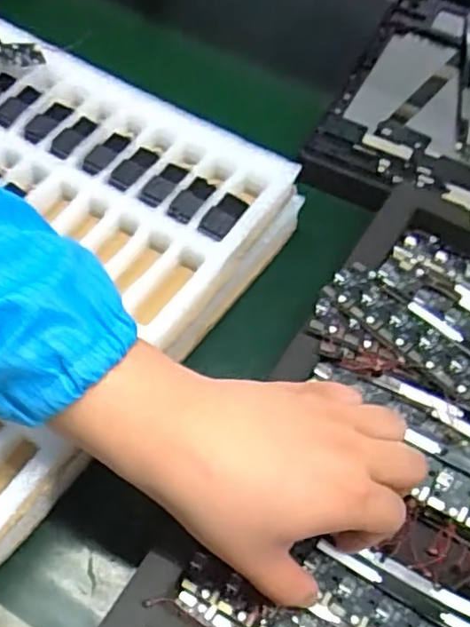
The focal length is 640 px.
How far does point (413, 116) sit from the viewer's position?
59.9 centimetres

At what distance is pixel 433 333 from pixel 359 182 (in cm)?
15.8

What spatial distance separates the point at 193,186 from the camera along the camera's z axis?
45.4 cm

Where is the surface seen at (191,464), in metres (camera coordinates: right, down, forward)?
(-0.019, 0.067, 0.276)

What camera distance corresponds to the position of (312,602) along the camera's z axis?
33.4 cm

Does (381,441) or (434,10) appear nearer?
(381,441)

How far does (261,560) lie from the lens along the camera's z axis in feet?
0.986

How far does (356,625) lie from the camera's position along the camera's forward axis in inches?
13.31

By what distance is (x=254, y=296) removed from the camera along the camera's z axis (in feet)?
1.581

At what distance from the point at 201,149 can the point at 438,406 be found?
0.232 m

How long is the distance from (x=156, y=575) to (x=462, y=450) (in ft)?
0.634

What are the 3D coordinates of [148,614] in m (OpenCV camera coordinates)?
(-0.043, 0.155, 0.309)

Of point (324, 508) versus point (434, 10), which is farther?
point (434, 10)

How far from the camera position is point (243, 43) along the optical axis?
719 mm

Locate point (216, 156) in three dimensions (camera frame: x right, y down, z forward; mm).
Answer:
(-16, -102, 474)

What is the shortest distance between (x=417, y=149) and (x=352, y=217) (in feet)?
0.283

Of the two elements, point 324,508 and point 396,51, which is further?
point 396,51

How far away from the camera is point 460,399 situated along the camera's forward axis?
0.409 meters

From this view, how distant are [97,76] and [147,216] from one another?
0.460 ft

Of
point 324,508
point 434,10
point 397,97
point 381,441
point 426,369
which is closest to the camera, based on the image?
point 324,508

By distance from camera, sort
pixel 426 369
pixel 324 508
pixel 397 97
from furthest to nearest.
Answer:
1. pixel 397 97
2. pixel 426 369
3. pixel 324 508

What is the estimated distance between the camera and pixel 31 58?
502 millimetres

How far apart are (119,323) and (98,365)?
0.027m
